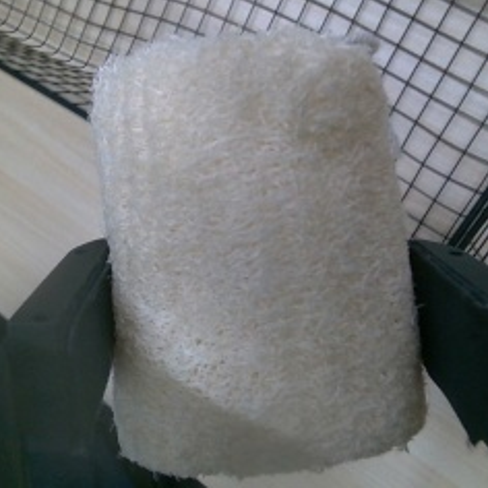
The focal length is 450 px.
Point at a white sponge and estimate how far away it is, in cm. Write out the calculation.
Position in the image: (267, 367)
Opposite edges: (113, 266), (404, 239)
Apparent size = √((404 - 113)² + (266 - 239)²) = 292 px
True size ≈ 5.4 cm
Distance = focal length × true size / apparent size = 450 × 5.4 / 292 = 8.3 cm
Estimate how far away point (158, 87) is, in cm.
7.5
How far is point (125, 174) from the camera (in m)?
0.08
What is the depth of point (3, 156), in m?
0.33
